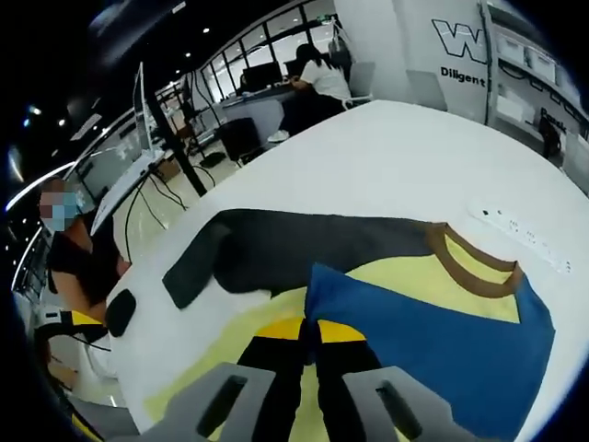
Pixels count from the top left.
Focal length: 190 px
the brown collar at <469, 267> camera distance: 6.0 inches
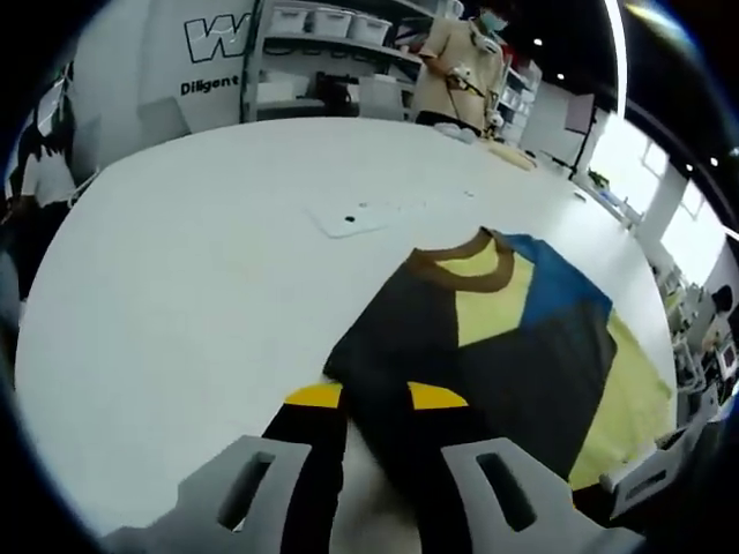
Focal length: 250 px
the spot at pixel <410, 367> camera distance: 5.2 inches
